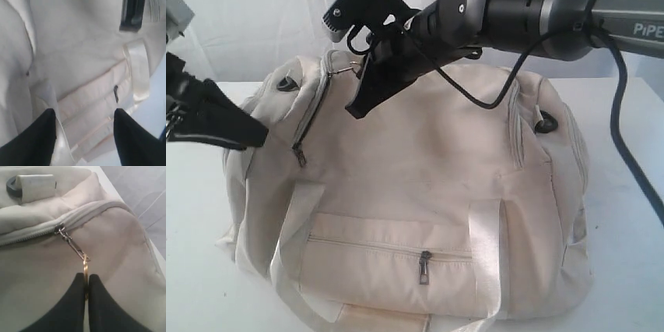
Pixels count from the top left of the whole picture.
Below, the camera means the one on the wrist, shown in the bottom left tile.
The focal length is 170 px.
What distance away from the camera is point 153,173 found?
502mm

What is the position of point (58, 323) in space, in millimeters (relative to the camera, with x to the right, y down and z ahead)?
(-9, 27, 64)

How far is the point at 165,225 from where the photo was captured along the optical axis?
1.723 ft

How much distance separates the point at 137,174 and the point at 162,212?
148 millimetres

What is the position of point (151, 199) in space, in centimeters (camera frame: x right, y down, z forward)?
(22.0, -15.7, 53.5)

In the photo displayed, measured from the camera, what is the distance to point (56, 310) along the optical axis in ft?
0.247

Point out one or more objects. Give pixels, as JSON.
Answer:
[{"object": "slider", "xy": [59, 229]}]

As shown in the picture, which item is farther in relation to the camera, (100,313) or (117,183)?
(117,183)

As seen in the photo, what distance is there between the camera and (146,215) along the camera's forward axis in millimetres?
571

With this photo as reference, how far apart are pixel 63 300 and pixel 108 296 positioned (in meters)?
0.023

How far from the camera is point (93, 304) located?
84 mm

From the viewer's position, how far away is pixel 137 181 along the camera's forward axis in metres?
0.557

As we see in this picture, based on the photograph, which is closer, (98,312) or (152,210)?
(98,312)

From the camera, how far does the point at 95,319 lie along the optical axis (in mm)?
71

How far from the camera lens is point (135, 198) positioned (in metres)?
0.587

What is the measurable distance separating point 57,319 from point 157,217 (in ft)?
1.802

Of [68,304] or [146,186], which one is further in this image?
[146,186]

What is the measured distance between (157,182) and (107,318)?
0.531 metres
